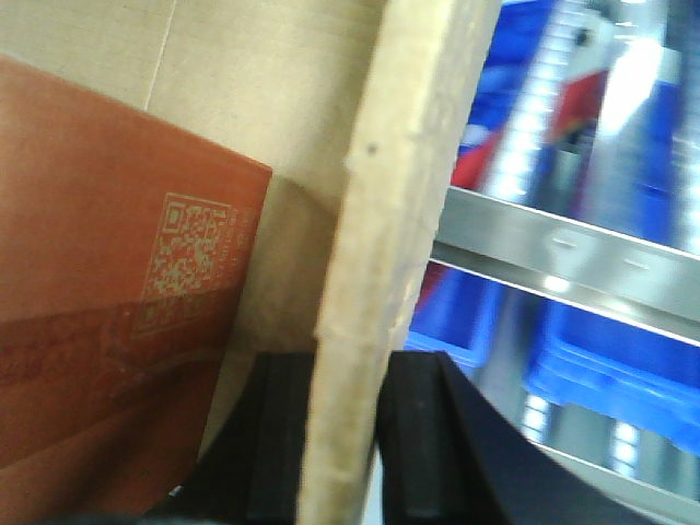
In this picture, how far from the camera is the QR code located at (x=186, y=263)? Close to 0.150 m.
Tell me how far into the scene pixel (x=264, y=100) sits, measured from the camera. That's 0.252 m.
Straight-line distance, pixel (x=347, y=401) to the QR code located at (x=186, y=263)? 0.091 m or so.
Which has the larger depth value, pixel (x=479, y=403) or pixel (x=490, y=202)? That's pixel (x=490, y=202).
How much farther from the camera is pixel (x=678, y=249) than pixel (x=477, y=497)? About 0.336 m further away.
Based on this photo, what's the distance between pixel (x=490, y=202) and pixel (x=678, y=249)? Somewhere around 0.143 m.
